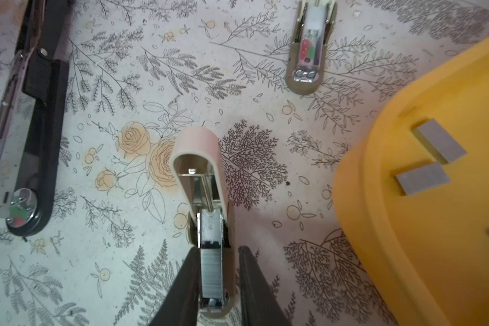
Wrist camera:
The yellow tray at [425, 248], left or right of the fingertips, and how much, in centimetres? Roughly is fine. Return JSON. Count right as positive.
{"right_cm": 13}

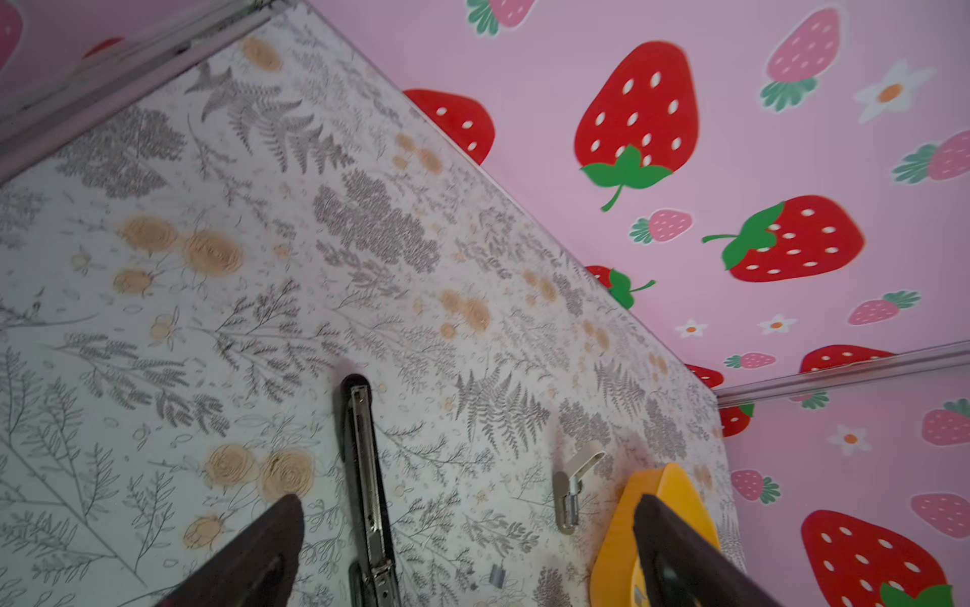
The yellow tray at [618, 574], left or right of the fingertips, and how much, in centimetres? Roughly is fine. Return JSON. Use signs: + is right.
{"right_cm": 17}

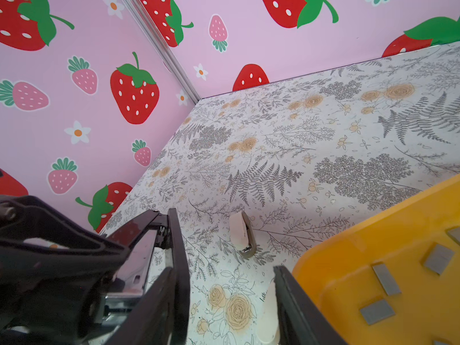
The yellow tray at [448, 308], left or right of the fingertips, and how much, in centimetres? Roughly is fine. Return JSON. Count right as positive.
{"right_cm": 20}

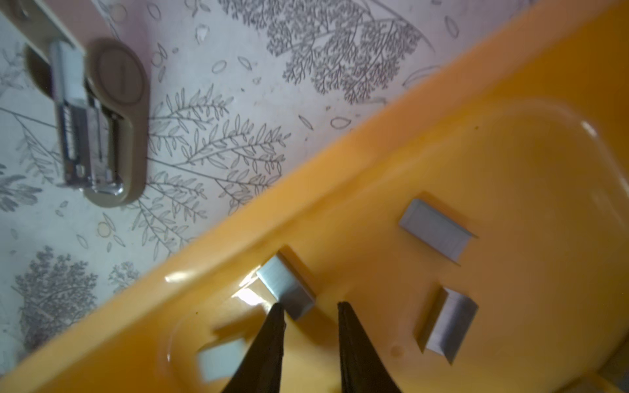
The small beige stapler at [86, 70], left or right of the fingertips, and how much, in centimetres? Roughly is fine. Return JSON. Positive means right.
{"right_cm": -8}

